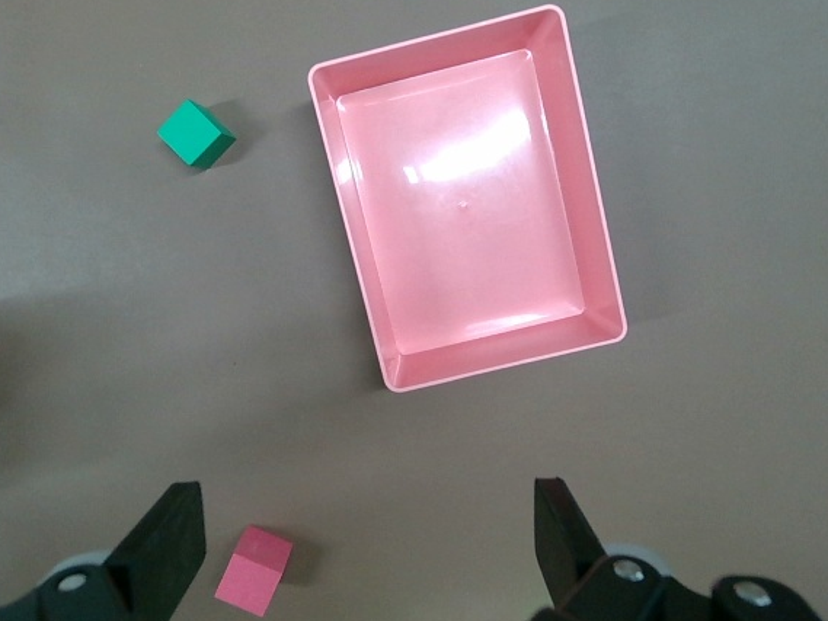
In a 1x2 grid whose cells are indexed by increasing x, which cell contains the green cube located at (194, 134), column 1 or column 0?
column 0
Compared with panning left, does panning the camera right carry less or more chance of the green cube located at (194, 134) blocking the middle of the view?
less
